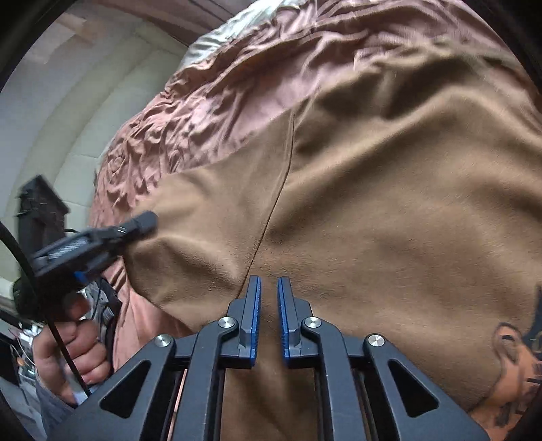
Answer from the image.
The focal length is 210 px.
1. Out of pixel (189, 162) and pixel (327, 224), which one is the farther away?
Pixel (189, 162) is further.
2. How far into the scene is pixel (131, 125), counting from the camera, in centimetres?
The depth is 53.4 centimeters.
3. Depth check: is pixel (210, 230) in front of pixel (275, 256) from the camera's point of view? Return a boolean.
false
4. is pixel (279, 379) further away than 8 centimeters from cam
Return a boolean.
true
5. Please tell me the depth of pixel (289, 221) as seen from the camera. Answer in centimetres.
Somewhere near 12.7 centimeters.
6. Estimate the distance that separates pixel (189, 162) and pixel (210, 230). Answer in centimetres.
My estimate is 19.1 centimeters.
